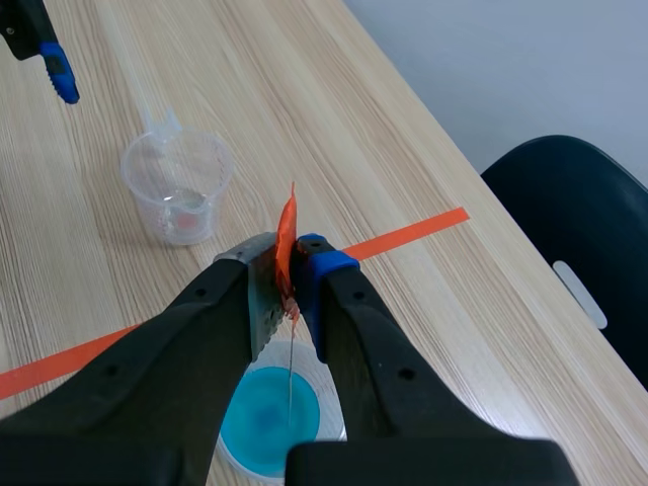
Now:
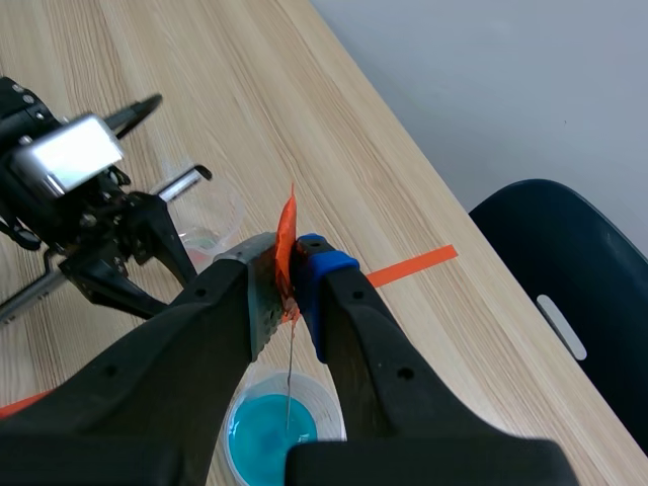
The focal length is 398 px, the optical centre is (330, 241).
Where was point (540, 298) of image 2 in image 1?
[556, 264]
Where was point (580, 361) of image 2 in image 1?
[602, 330]
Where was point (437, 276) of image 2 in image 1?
[448, 241]
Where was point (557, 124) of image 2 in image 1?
[572, 82]
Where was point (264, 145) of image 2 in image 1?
[257, 102]
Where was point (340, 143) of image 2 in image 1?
[340, 100]
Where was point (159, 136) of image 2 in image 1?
[142, 94]
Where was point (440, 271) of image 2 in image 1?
[451, 236]
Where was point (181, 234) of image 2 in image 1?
[167, 198]
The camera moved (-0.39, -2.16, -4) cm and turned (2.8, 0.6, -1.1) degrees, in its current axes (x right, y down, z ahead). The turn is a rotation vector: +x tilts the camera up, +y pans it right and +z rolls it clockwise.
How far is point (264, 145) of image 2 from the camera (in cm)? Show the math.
Same point in image 1: (257, 102)
Lens distortion: small
Corrected for the turn = (257, 102) rotated by (-2.8, -0.6, 1.1) degrees = (256, 122)
Parallax in y = 122 - 145 = -23 px
Pixels from centre = 122 - 241 = -119 px
Depth = (focal length · move down - pixels from centre · move ahead) / parallax = (398 · (-2.16) - (-119) · (-4)) / (-23) = (-859.68 - 476) / (-23) = -1335.68 / (-23) = 58.1 cm
